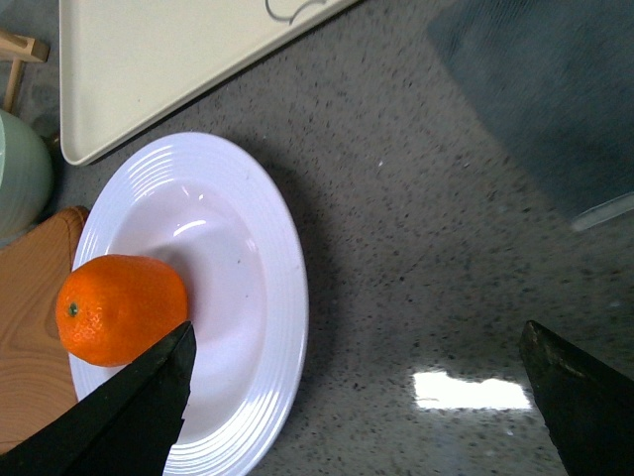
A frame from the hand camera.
### How far in front of the tool tip does the plate seen at (288, 298) sit along the approach axis, ignoring sideways offset? Answer in a sentence.
The forward offset of the plate seen at (288, 298) from the gripper's fingertips along the tool axis is 8.1 centimetres.

### Looking down the gripper's axis, how far ahead of the tips is the orange seen at (120, 308)? Answer in a sentence.
The orange seen at (120, 308) lies ahead of the gripper tips, along the gripper axis, by 9.7 centimetres.

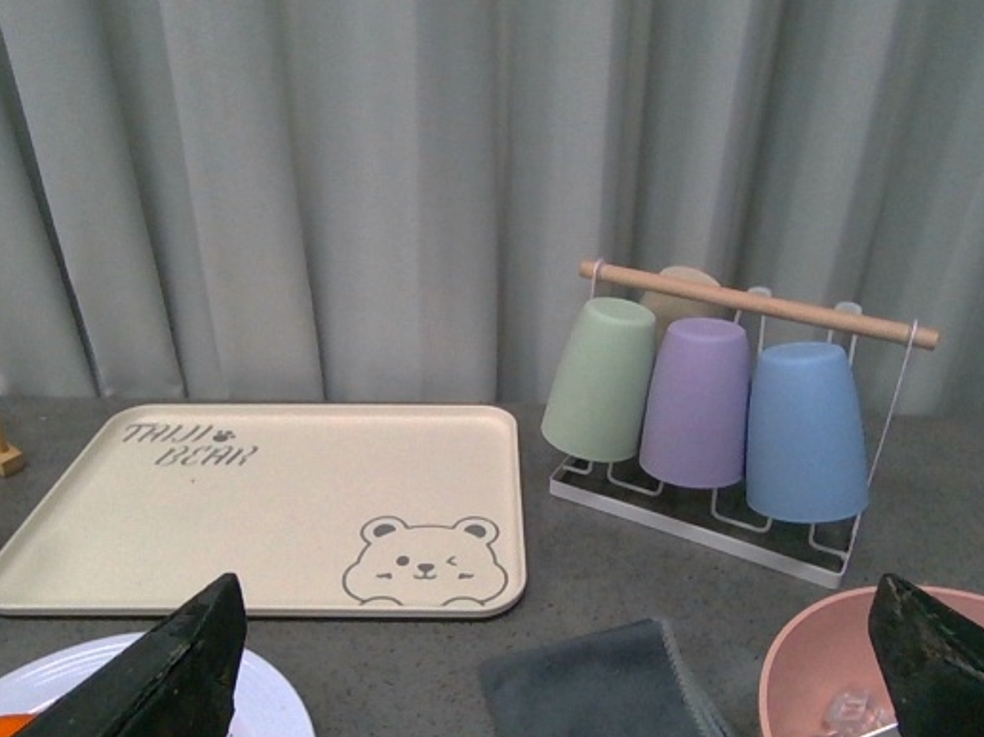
### How far in front of the tool tip does the grey cloth seen at (623, 728) sit along the approach axis, ignoring sideways offset? Answer in a sentence.
The forward offset of the grey cloth seen at (623, 728) from the gripper's fingertips along the tool axis is 20.6 centimetres.

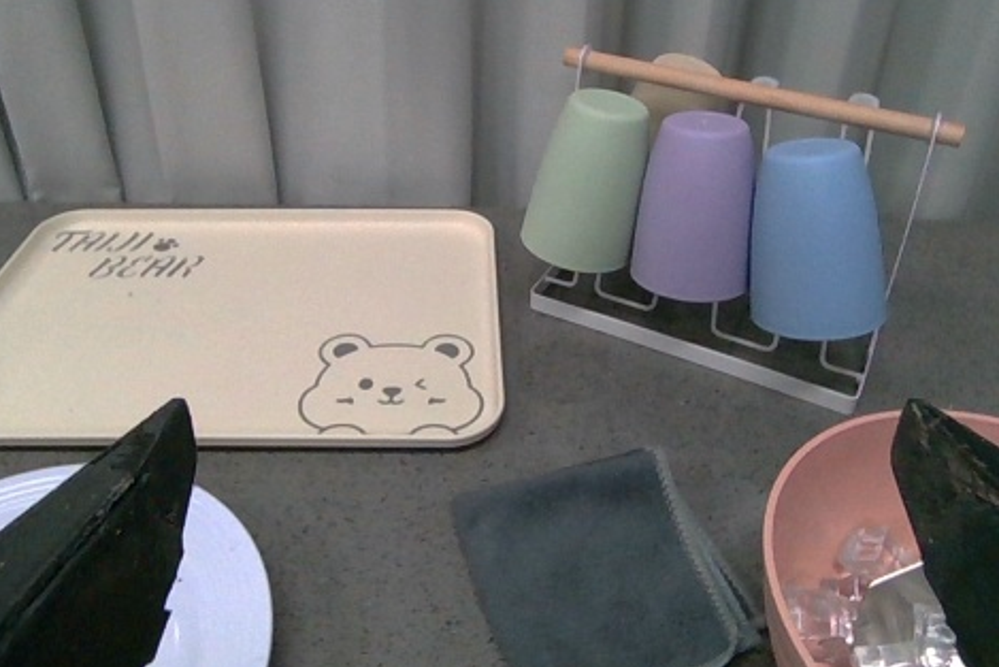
### How far in front of the tool tip does the grey cloth seen at (595, 572) sit along the approach axis, ignoring sideways offset? Answer in a sentence.
The forward offset of the grey cloth seen at (595, 572) from the gripper's fingertips along the tool axis is 20.5 centimetres.

